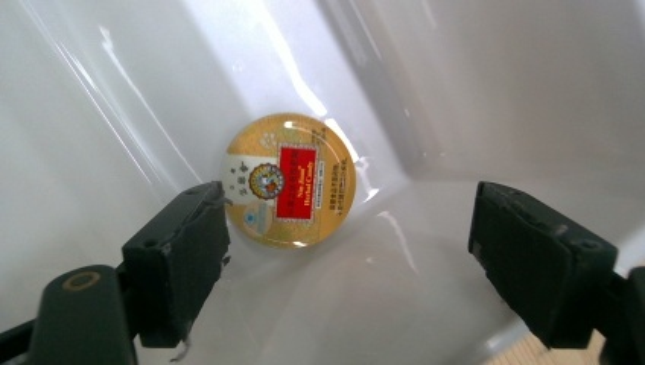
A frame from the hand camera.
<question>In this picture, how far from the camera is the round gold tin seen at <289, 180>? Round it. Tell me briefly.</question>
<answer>Depth: 17 centimetres.</answer>
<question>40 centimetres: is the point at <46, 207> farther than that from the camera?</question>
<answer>no</answer>
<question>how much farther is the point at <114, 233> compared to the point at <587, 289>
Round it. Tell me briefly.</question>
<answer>Roughly 12 centimetres.</answer>
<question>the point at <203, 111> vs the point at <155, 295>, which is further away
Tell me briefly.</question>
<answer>It's the point at <203, 111>.</answer>
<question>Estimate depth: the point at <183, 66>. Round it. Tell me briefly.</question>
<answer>Estimated at 18 centimetres.</answer>
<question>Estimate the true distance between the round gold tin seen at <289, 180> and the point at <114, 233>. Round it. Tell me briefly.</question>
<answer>I get 10 centimetres.</answer>
